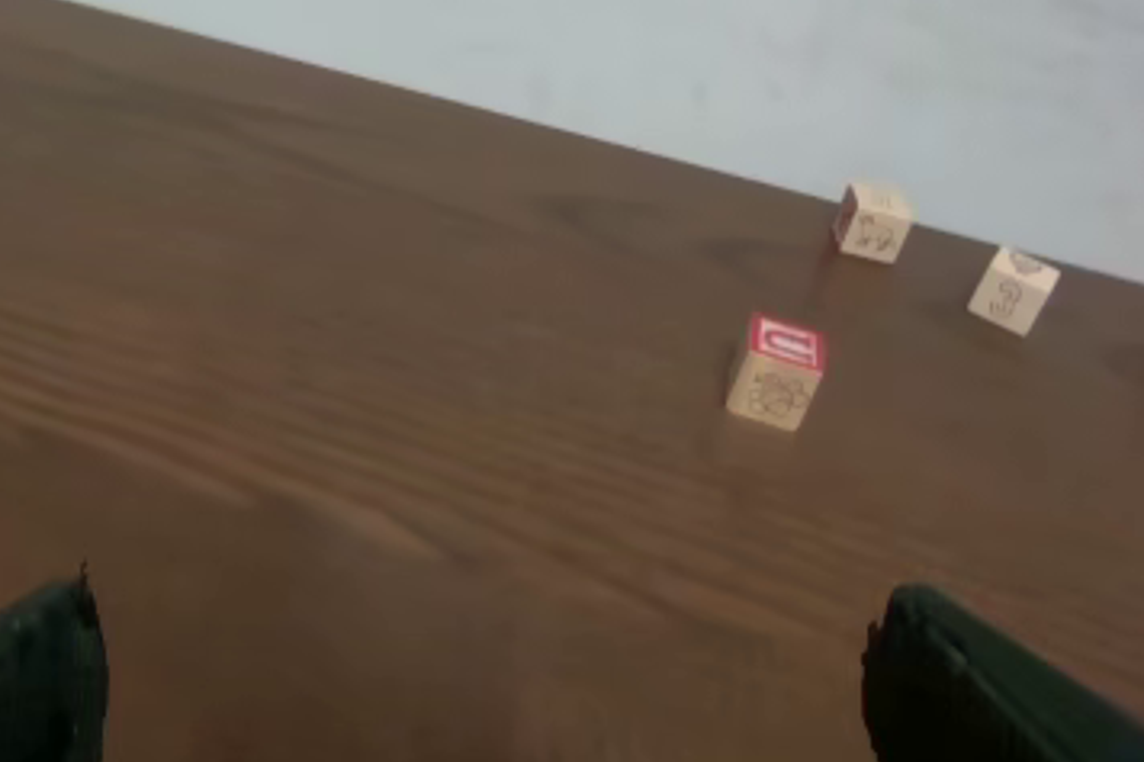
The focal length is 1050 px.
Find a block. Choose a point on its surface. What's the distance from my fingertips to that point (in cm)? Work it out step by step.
Where the fingertips would meet: pixel (480, 638), depth ≈ 9.5 cm
Block: pixel (779, 374), depth ≈ 40.5 cm
Forward = object depth − fingertip depth = 40.5 − 9.5 = 31.0 cm
Right of the fingertips ≈ 11.2 cm
Down from the fingertips ≈ 0.7 cm
Total distance = √(forward² + right² + down²) = √(31.0² + 11.2² + 0.7²) = 33.0 cm
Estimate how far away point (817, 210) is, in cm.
59.6
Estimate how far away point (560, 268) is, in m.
0.487
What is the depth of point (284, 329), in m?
0.405
